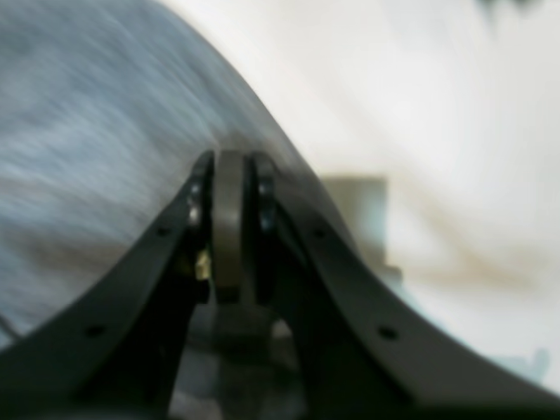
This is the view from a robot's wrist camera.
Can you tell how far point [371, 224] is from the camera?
Estimated at 13 centimeters.
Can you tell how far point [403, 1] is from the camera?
Estimated at 11 centimeters.
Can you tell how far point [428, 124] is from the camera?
Estimated at 12 centimeters.
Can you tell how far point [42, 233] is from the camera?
Estimated at 13 centimeters.
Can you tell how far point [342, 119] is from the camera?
Estimated at 12 centimeters.
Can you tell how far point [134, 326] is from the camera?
Estimated at 6 centimeters.
